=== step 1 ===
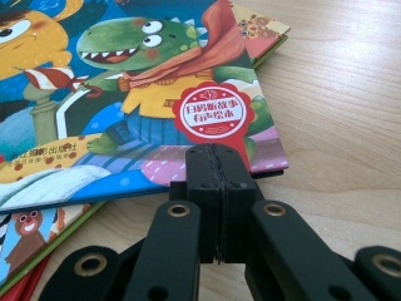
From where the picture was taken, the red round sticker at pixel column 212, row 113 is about 11.8cm away.
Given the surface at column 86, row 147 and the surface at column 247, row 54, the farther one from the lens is the surface at column 247, row 54.
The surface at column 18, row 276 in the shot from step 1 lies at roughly 10.6cm from the camera.
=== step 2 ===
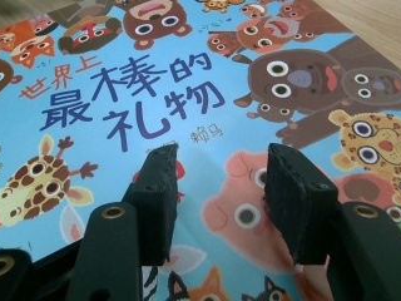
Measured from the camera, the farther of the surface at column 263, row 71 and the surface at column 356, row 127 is the surface at column 263, row 71.
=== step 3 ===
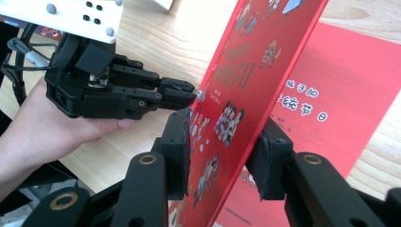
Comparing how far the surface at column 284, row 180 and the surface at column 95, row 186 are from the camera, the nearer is the surface at column 284, row 180.
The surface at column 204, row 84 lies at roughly 24.3cm from the camera.
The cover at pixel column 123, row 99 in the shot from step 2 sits 14.9cm from the camera.
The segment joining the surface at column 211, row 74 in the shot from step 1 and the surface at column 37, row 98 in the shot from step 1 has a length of 9.1cm.
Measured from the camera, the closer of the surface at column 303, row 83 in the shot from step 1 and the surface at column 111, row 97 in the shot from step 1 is the surface at column 111, row 97 in the shot from step 1.
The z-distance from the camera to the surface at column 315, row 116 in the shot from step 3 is 21.4cm.
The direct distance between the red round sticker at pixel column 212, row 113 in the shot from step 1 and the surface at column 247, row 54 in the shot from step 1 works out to 4.8cm.
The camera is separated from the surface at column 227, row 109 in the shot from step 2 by 13.7cm.
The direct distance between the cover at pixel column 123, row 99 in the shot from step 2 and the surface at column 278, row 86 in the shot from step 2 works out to 8.3cm.
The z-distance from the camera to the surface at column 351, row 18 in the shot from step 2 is 19.5cm.
